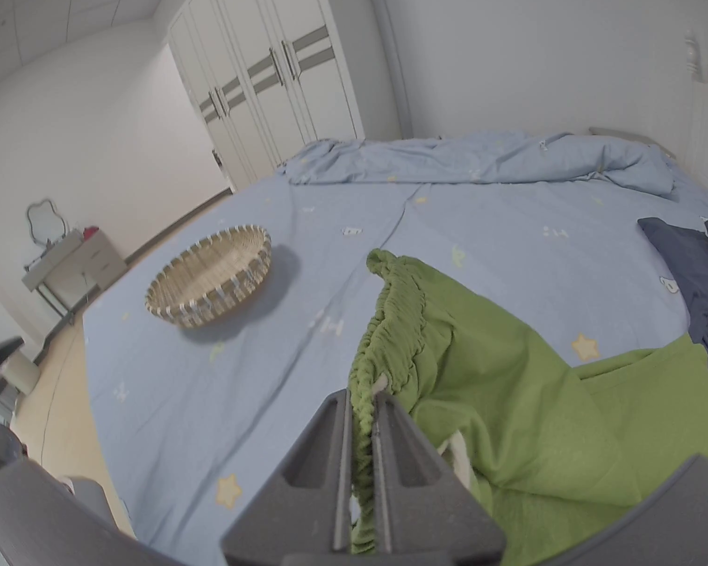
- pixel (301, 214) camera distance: 65.8 centimetres
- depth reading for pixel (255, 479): 20.1 centimetres
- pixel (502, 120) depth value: 111.0 centimetres
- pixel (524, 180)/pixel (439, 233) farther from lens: Pixel (524, 180)
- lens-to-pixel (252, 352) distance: 33.1 centimetres
